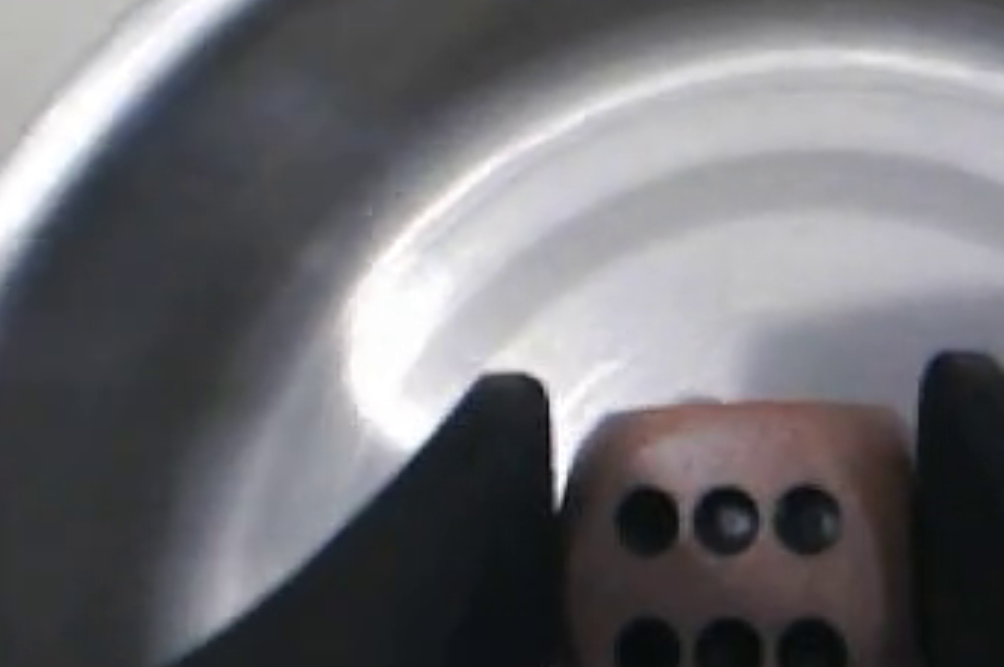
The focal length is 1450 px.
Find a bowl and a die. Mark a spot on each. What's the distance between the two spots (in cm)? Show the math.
Bowl: pixel (727, 66), depth ≈ 17.1 cm
Die: pixel (733, 532), depth ≈ 11.3 cm
Difference across the image ≈ 3.9 cm
Depth difference = 17.1 - 11.3 = 5.8 cm
Total distance = √(difference across the image² + depth difference²) = √(3.9² + 5.8²) = 7.0 cm
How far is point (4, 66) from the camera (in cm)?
19.7
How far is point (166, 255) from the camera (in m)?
0.153
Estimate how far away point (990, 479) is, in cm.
9.3
